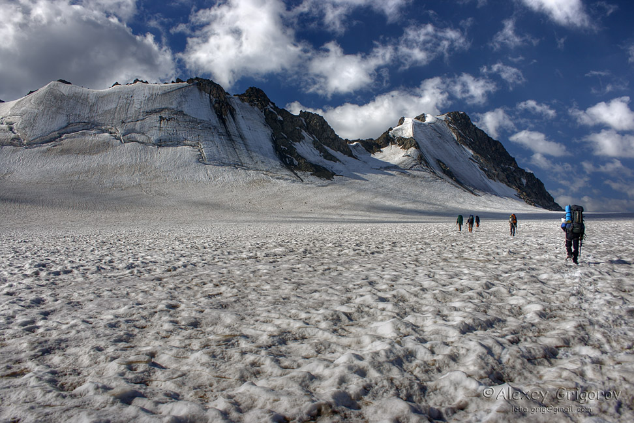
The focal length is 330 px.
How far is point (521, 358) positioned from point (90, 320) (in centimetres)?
570

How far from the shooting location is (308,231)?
22984 millimetres

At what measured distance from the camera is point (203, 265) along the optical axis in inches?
366

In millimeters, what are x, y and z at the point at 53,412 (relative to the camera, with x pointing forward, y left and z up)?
(2580, 2077, -1583)

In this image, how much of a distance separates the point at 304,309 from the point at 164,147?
7068cm

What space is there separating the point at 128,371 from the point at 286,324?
199cm

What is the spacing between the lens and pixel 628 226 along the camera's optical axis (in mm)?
24641

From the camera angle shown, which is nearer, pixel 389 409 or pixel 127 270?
pixel 389 409

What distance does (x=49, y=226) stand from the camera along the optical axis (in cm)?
2967

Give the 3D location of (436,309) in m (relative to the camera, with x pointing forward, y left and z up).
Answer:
(5.18, -1.89, -1.55)

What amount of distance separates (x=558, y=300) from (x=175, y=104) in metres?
83.7

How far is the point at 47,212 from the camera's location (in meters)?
40.5

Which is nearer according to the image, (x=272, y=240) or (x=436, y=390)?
(x=436, y=390)

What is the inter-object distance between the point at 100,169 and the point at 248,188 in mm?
26222

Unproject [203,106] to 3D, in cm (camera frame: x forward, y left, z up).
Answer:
(7831, 2711, 2508)

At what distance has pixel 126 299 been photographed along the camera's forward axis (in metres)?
6.01

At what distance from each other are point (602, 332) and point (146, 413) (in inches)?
204

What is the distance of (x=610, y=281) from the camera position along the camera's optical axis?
22.0ft

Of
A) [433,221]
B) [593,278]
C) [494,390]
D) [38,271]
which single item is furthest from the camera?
[433,221]

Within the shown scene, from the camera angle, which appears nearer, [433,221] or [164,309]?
[164,309]

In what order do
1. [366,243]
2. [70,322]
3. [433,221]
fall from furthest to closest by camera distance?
[433,221] > [366,243] > [70,322]

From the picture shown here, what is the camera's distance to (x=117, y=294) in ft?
20.7

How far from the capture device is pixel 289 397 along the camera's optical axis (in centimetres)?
285
